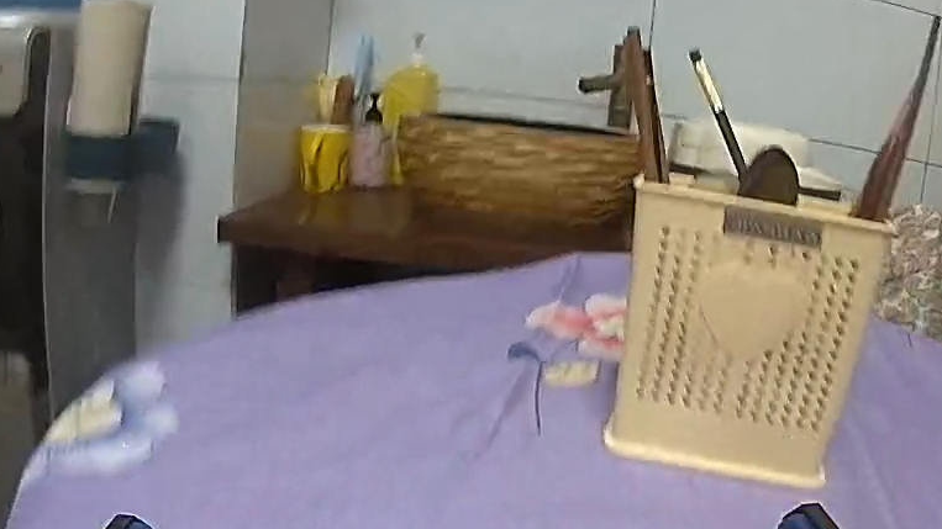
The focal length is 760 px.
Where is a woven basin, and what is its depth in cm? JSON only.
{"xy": [463, 165], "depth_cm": 97.3}
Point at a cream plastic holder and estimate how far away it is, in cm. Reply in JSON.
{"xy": [751, 300], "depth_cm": 37.4}
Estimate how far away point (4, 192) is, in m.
0.775
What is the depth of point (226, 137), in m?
1.012
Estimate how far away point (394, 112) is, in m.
1.292
